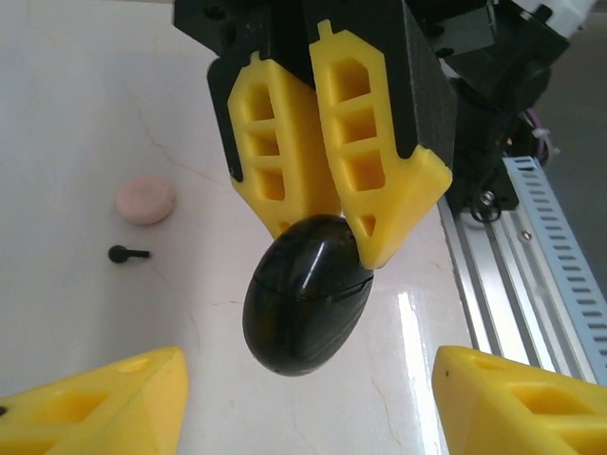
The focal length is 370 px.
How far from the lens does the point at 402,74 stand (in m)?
0.087

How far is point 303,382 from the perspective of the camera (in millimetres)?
278

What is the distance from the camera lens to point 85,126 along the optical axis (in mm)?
394

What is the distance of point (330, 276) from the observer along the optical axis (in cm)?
9.7

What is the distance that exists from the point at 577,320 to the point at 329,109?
0.338 m

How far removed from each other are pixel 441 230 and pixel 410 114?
0.955 feet

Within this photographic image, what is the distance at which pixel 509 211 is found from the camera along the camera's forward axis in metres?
0.375

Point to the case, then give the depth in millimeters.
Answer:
(306, 296), 93 millimeters

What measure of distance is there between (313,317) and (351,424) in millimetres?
209

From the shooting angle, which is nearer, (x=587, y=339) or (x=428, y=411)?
(x=428, y=411)

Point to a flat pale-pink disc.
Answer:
(145,199)

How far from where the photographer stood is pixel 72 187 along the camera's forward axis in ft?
1.157

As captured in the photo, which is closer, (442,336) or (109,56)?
(442,336)

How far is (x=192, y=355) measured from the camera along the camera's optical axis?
0.282 meters

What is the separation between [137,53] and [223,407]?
16.77 inches

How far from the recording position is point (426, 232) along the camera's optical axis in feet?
1.165

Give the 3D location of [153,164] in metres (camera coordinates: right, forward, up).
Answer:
(-0.151, 0.374, 0.063)

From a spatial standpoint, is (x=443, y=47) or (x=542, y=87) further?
(x=542, y=87)

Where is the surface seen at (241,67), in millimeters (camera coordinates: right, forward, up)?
(-18, 110, 47)
